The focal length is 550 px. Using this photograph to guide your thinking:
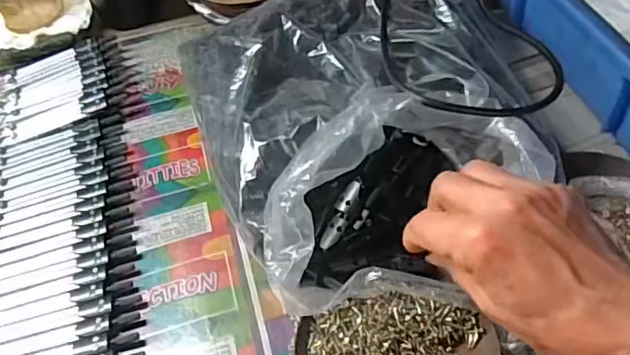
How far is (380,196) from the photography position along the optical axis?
1.245ft

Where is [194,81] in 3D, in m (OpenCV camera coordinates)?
(-0.101, -0.080, 0.458)

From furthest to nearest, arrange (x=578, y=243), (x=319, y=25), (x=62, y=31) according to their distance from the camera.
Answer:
(x=62, y=31) > (x=319, y=25) > (x=578, y=243)

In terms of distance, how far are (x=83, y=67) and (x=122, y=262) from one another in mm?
221

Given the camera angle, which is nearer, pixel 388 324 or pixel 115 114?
pixel 388 324

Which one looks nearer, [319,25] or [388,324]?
[388,324]

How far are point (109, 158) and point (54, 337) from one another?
0.513ft

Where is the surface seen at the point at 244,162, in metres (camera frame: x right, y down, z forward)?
(-0.048, -0.010, 0.368)

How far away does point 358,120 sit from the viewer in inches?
13.11

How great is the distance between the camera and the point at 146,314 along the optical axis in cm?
36.6

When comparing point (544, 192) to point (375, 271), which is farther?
point (375, 271)

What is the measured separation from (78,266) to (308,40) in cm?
23.8

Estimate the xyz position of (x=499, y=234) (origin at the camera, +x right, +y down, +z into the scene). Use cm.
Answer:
(8.3, 2.6, 24.8)

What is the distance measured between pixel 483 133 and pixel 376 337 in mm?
156

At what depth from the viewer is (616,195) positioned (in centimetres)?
35.3

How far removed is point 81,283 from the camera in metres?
0.378

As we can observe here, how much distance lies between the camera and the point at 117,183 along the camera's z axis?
1.438ft

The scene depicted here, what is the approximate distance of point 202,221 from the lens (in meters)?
0.415

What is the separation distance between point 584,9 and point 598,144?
0.103 m

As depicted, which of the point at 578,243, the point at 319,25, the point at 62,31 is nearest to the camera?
the point at 578,243

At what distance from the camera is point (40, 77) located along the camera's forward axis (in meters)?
0.528

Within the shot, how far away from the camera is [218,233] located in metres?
0.405

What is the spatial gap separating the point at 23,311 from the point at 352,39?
31.0cm
